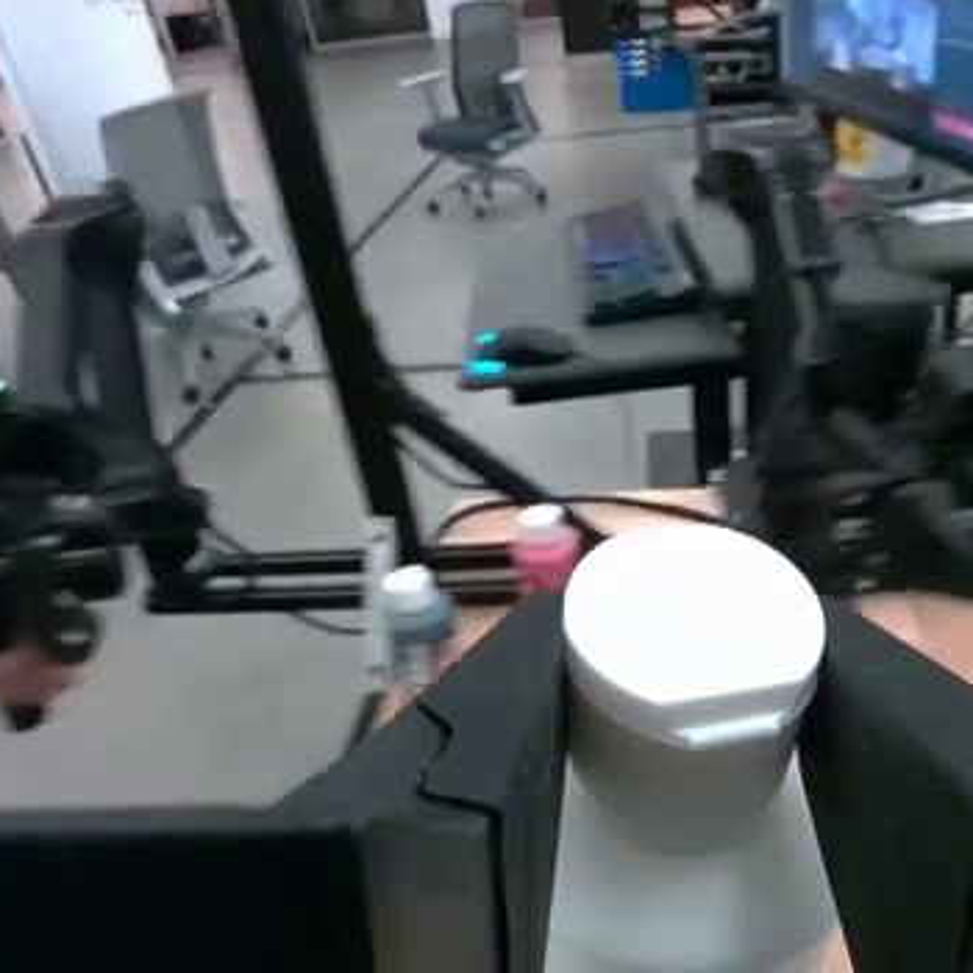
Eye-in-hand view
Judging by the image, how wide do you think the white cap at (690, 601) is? 2.6 cm
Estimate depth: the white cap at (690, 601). 9.5 cm
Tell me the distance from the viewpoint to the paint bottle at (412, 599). 63.9 cm
